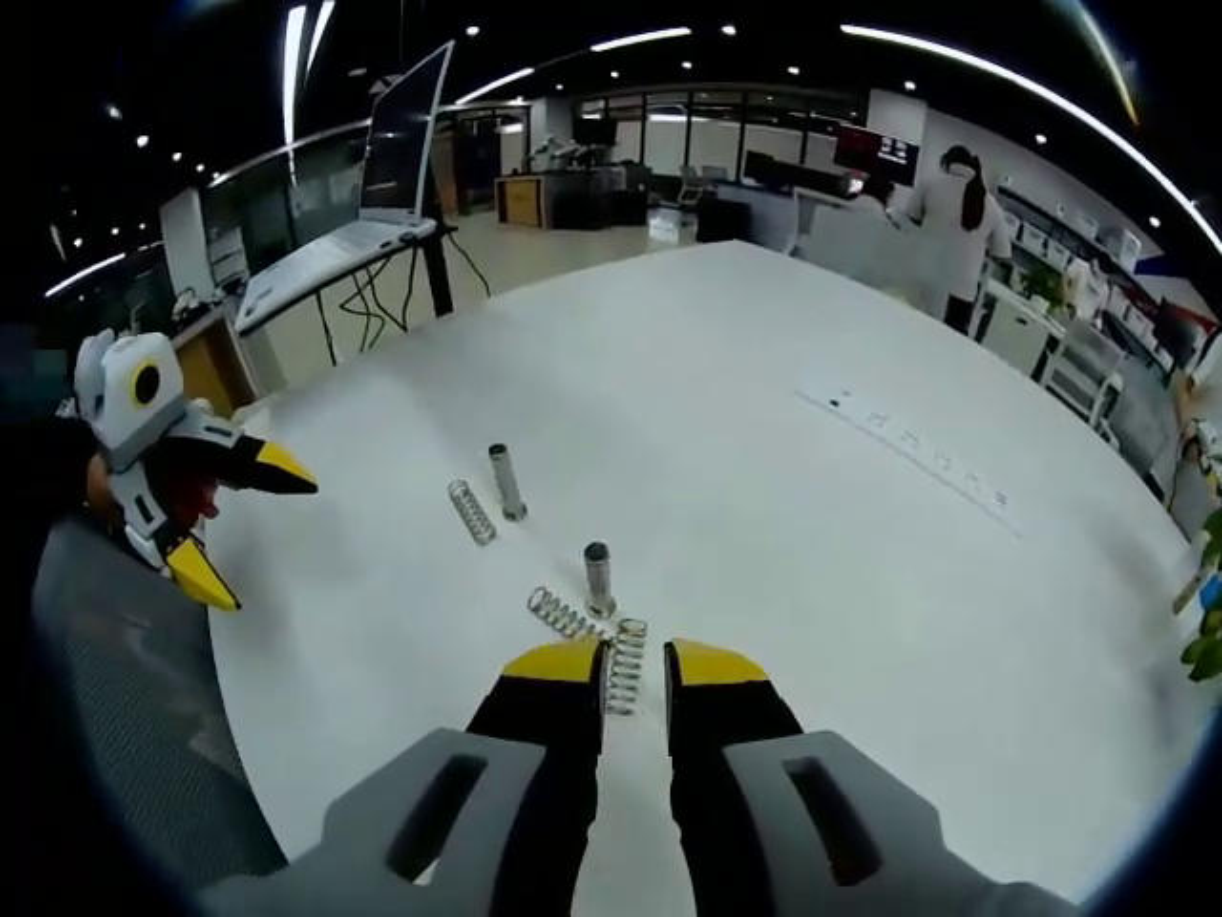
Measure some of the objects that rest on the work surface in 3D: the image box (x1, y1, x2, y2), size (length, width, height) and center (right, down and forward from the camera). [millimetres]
- metal bolt: [582, 543, 617, 619], [13, 10, 58], [-5, 65, 194] mm
- metal bolt: [489, 443, 527, 522], [14, 13, 57], [-65, 16, 247] mm

